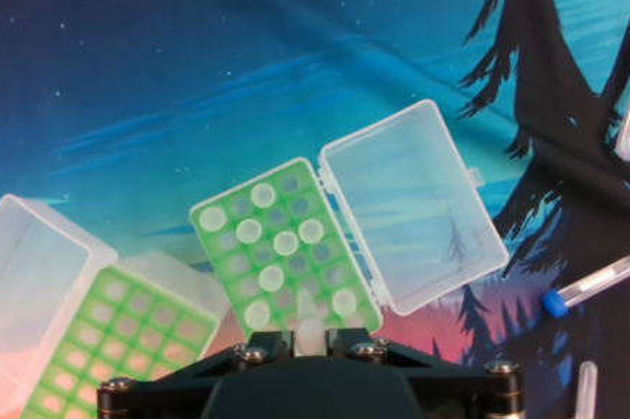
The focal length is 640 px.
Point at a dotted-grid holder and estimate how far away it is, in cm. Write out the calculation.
Pixel: (271, 235)
Opposite edges: (228, 295), (344, 240)
Size in pixels = sqrt((344 - 228)^2 + (295 - 240)^2) = 128 px
Physical size: about 8.5 cm
Distance from the camera = focal length * physical size / size in pixels = 640 * 8.5 / 128 = 42.5 cm
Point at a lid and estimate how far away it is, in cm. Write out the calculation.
Pixel: (394, 176)
Opposite edges: (371, 126), (449, 289)
Size in pixels = sqrt((449 - 371)^2 + (289 - 126)^2) = 181 px
Physical size: about 15.4 cm
Distance from the camera = focal length * physical size / size in pixels = 640 * 15.4 / 181 = 54.5 cm
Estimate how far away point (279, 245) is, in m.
0.415
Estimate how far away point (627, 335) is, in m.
0.556
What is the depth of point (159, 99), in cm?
55.8
